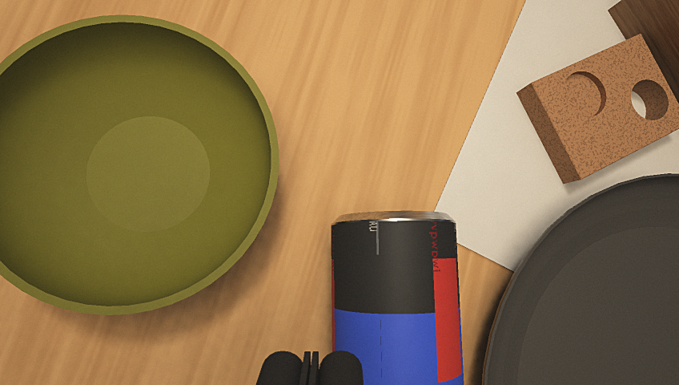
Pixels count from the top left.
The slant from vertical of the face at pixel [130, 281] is 47°.
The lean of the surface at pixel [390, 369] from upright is 68°.
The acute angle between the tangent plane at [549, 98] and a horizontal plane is 0°.
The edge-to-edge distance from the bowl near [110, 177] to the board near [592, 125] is 16.8cm.
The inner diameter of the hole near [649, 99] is 2.8cm.
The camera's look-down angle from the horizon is 78°.
